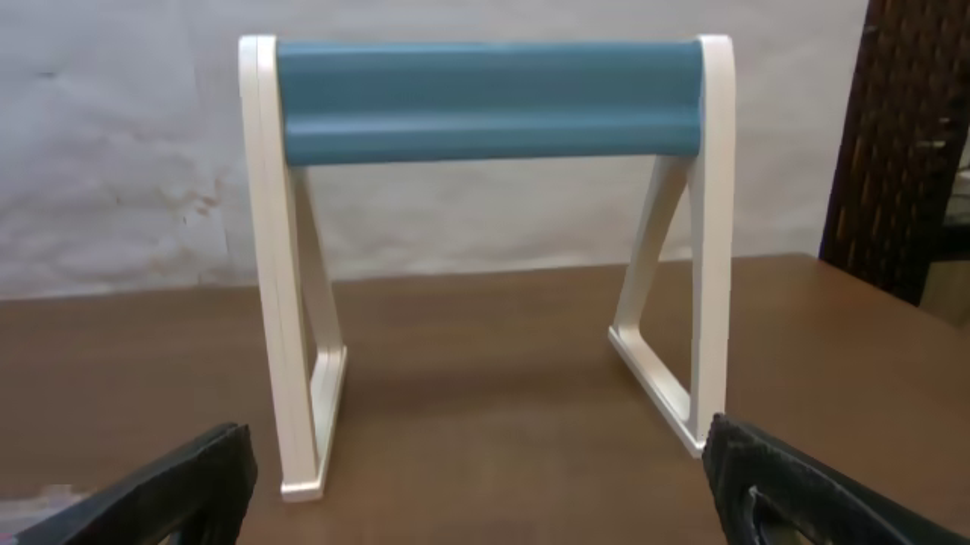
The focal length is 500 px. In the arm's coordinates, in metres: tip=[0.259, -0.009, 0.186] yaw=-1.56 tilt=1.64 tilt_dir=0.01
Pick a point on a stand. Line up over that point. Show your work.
Stand: at (491, 103)
Spot straight below the gripper: below the picture
Offset right in the picture ≈ 0.001 m
Offset up in the picture ≈ 0.242 m
Picture right, in the arm's axes = (cos(yaw), sin(yaw)) = (cos(-1.56), sin(-1.56)) = (0.011, -1.000)
Picture up, in the arm's axes = (-sin(yaw), cos(yaw)) = (1.000, 0.011)
Move = offset right × picture right + offset up × picture up = 0.001 × (0.011, -1.000) + 0.242 × (1.000, 0.011) = (0.242, 0.002) m
Target = tip + move = (0.259, -0.009) + (0.242, 0.002) = (0.501, -0.007) m
Length of the move = √(0.242² + 0.002²) = 0.242 m
Lined up to begin with (within 0.02 m)? 0.242 ≥ 0.02, so no
